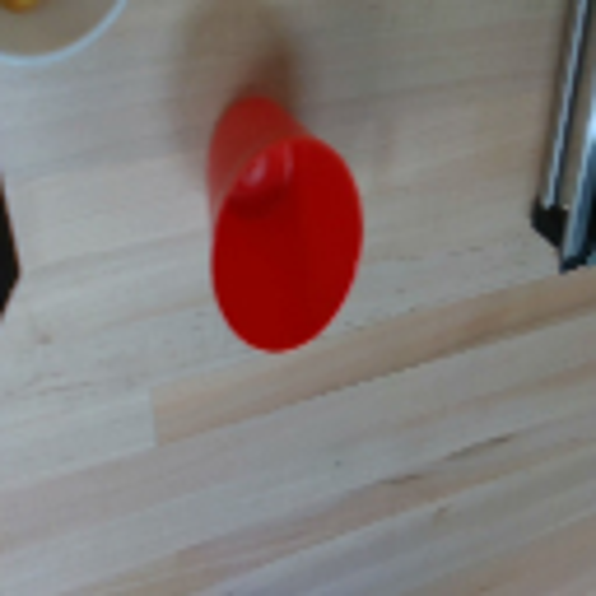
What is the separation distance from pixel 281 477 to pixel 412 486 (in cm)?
11.8

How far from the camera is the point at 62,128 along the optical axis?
314mm

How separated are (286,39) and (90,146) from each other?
0.119 m

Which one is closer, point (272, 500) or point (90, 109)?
point (90, 109)

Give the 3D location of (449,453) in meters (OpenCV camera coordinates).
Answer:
(0.126, 0.099, 0.484)

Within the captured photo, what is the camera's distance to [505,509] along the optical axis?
530 mm

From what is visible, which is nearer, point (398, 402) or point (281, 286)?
point (281, 286)

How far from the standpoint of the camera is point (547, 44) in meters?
0.385

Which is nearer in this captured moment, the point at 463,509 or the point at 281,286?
the point at 281,286

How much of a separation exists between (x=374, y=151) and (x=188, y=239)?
12.7cm

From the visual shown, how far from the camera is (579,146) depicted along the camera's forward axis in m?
0.403

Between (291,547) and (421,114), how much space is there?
0.272m

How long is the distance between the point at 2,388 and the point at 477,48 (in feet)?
1.101

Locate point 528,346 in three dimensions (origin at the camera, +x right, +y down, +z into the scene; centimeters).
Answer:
(18.6, 3.1, 46.9)

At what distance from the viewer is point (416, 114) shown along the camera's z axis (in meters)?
0.373

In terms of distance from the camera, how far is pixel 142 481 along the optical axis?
404 millimetres

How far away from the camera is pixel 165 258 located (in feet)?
1.164

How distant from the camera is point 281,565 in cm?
47.1

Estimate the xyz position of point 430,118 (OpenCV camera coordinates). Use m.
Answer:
(0.086, -0.087, 0.377)

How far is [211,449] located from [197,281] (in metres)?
0.100

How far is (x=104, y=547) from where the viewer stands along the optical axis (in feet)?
1.355
